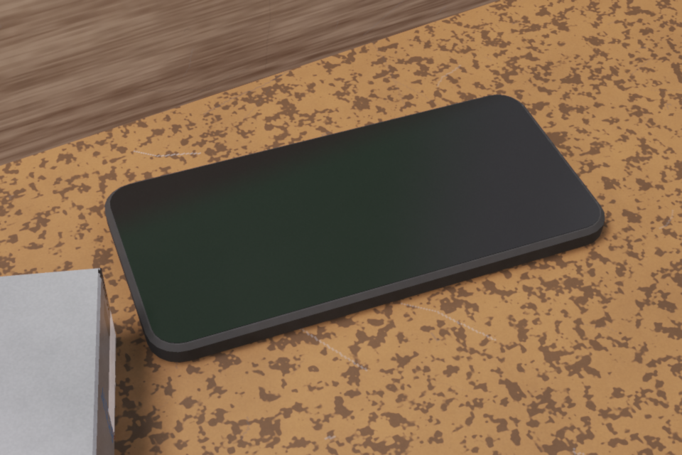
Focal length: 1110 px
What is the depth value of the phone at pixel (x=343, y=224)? 359 mm
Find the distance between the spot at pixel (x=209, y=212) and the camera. 362 mm
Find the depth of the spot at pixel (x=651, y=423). 318 mm
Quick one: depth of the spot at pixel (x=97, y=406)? 282 mm
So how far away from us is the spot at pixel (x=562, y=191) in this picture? 371 mm
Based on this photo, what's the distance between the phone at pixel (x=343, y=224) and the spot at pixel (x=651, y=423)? 112 mm
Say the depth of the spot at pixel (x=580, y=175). 388 mm
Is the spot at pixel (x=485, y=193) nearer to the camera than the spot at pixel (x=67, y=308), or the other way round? the spot at pixel (x=67, y=308)
